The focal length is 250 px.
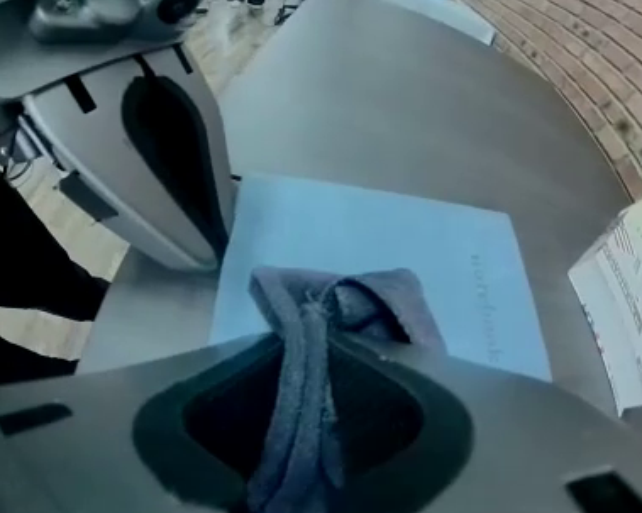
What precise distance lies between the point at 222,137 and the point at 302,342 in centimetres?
11.4

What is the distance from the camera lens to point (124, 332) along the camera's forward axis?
0.111 m

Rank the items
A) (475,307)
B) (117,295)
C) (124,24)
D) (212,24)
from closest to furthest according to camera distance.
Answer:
1. (124,24)
2. (117,295)
3. (475,307)
4. (212,24)

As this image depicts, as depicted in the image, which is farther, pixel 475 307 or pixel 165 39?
pixel 475 307

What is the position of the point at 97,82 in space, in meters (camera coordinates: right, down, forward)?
(-0.078, -0.057, 0.056)

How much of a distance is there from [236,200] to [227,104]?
0.108 m

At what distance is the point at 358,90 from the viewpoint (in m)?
0.233

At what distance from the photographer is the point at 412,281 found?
0.129 m

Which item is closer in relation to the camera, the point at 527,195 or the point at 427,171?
the point at 427,171

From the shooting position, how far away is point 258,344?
3.83 inches

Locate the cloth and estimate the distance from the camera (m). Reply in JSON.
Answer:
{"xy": [324, 298], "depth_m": 0.118}

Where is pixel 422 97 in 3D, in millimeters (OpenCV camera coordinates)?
(127, -188, 259)

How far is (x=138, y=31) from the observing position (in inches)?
2.38

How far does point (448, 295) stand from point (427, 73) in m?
0.328

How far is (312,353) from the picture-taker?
0.102 meters

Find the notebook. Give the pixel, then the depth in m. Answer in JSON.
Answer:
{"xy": [444, 254], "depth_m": 0.163}

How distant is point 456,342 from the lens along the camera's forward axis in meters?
0.140

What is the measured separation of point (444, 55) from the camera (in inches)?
13.97

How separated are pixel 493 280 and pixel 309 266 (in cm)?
13.2
